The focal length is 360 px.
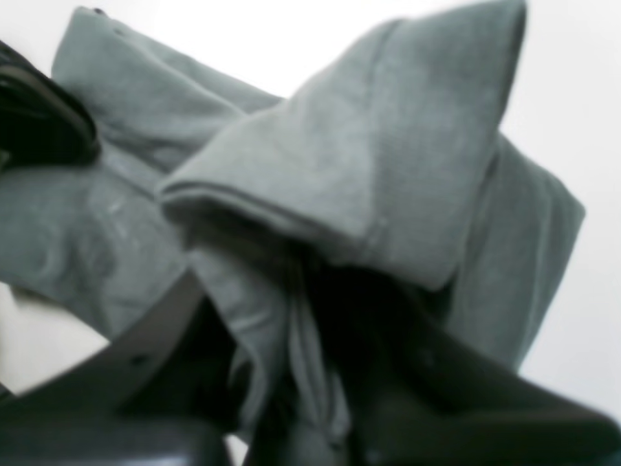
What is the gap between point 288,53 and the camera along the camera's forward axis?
0.551ft

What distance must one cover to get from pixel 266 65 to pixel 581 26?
0.448ft

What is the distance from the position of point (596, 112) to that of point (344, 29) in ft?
0.384

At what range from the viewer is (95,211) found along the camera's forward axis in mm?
163

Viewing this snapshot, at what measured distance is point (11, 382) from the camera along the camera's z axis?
21.0cm

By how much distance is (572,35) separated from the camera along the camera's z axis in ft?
0.527

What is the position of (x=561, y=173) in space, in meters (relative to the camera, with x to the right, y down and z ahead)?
(0.114, -0.027, 0.171)

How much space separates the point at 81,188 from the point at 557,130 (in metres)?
0.223

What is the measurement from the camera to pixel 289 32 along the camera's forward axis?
0.167 meters

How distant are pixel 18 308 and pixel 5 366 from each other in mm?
44

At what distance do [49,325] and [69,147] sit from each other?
0.373 ft

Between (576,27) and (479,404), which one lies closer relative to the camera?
(479,404)

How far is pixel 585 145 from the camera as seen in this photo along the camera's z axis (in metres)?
0.169

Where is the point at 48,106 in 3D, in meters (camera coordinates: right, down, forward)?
(-0.120, -0.058, 0.151)

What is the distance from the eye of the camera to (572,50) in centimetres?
16.1

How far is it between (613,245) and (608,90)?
0.069m

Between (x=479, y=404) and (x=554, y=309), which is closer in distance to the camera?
(x=479, y=404)

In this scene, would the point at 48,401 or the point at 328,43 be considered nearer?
the point at 48,401

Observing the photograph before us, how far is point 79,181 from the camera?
0.164 meters

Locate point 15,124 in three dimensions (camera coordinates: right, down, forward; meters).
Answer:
(-0.139, -0.051, 0.154)

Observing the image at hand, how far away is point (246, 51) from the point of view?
6.64 inches
